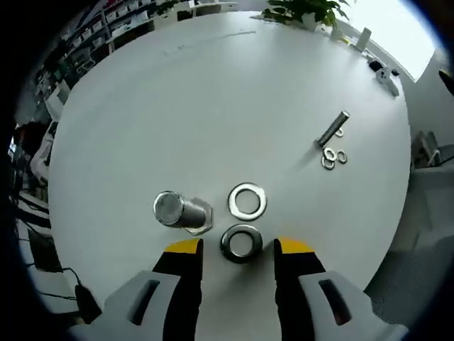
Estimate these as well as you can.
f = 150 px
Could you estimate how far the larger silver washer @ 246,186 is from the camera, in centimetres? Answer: 14.3 cm.
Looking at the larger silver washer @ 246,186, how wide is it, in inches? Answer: 1.4 in.
